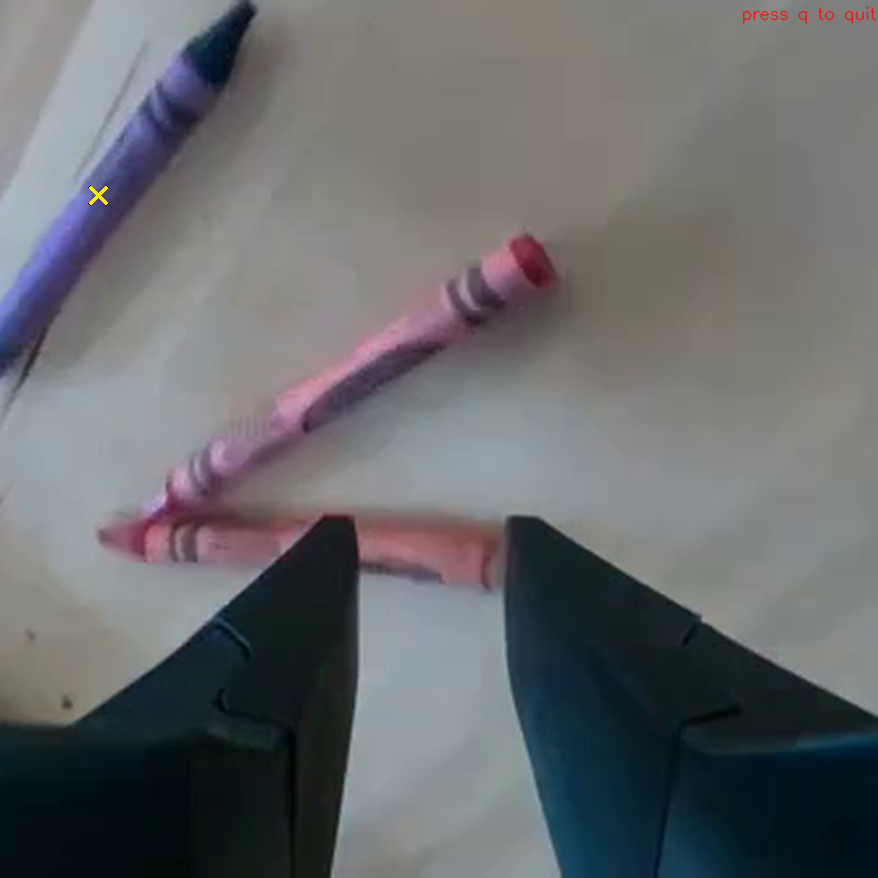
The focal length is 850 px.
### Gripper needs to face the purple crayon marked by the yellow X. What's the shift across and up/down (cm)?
left by 5.6; up by 4.0

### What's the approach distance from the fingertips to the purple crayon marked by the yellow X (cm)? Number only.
5.6

